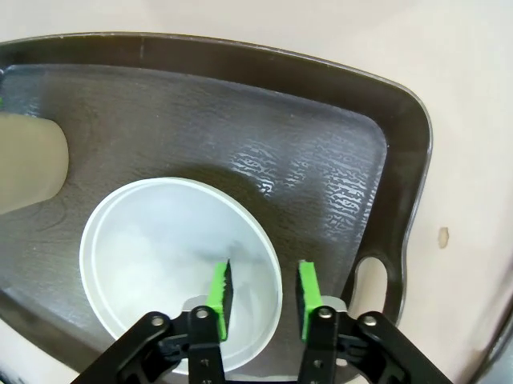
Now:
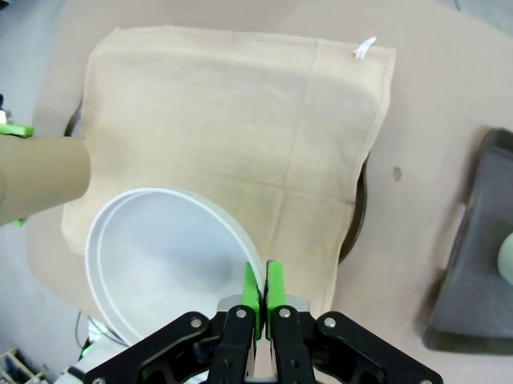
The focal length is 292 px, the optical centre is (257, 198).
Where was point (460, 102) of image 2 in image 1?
out of view
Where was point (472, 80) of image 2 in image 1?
out of view
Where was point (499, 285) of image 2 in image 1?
out of view
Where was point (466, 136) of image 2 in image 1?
out of view
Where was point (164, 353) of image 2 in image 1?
on the gripper
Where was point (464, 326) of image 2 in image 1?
out of view
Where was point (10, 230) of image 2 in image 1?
out of view
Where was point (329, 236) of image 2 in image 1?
hidden
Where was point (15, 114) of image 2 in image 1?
out of view
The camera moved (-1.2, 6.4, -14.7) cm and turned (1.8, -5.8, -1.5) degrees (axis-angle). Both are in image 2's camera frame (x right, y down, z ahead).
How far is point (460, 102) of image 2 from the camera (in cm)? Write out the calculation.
Same point in image 1: out of view, so can't triangulate
Depth ≈ 27.8 cm
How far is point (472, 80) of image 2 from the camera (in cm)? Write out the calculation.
Same point in image 1: out of view, so can't triangulate
Depth ≈ 26.9 cm
